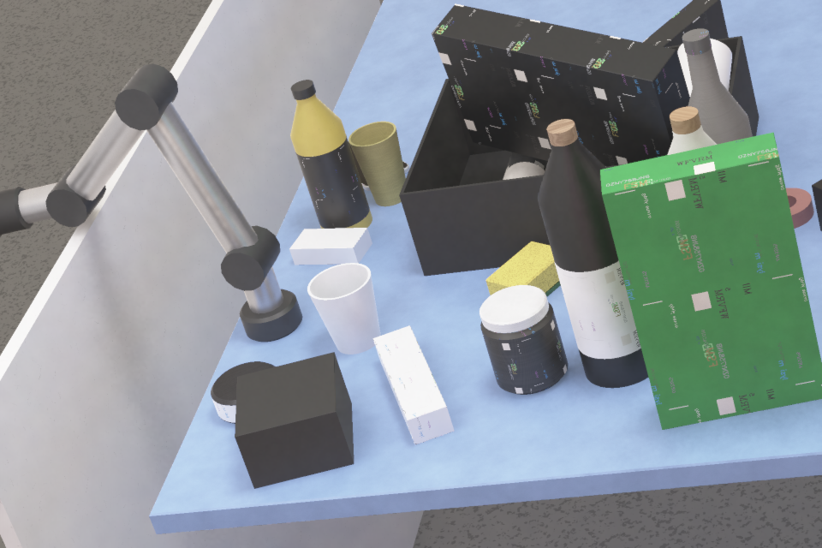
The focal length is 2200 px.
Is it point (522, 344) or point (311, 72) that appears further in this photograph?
point (311, 72)

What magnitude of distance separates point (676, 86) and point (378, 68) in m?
0.830

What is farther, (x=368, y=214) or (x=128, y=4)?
(x=128, y=4)

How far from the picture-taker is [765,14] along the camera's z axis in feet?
10.251

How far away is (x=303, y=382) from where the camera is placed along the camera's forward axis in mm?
2480

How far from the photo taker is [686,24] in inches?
116.99

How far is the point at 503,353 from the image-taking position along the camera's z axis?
2.446 m

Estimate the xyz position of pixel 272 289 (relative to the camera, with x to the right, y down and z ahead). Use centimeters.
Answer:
(-17.0, 1.9, 270.6)

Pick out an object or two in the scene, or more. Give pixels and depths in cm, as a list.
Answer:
- box (413, 385): 248.6 cm

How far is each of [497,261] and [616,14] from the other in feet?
2.218

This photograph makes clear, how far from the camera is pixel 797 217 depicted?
261.6 centimetres

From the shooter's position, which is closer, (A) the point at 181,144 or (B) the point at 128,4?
(A) the point at 181,144

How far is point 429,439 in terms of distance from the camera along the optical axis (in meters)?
2.449

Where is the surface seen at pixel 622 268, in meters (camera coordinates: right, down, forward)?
(0.216, -0.006, 2.247)

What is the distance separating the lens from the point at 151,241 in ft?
9.734

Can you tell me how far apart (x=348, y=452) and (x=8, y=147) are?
3.538 meters

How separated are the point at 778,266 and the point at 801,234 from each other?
381 millimetres

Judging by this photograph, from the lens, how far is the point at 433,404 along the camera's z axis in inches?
96.18
